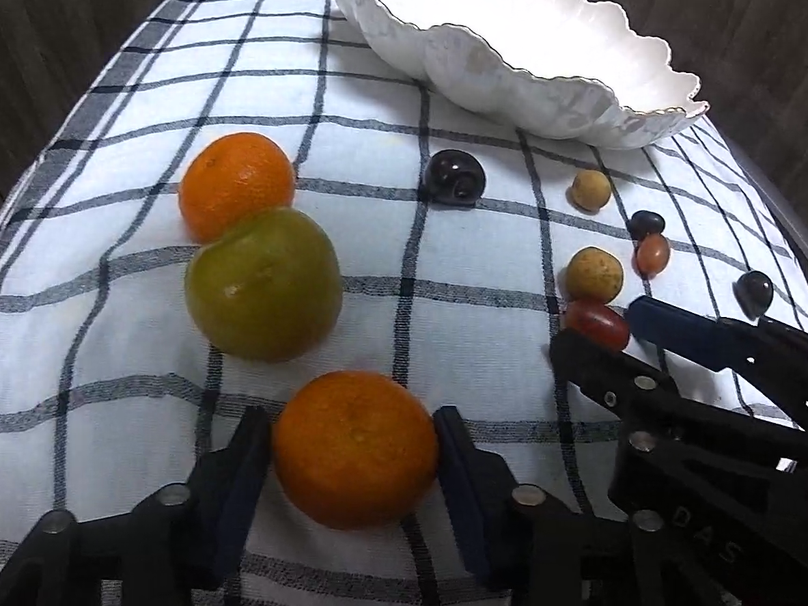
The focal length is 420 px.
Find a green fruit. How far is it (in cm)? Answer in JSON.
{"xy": [261, 290], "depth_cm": 10.6}
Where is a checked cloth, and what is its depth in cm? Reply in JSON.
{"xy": [87, 397], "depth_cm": 12.3}
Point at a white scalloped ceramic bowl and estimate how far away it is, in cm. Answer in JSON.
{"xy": [531, 55], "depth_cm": 28.1}
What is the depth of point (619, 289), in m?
0.151
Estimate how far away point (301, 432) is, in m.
0.098
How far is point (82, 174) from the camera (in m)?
0.177
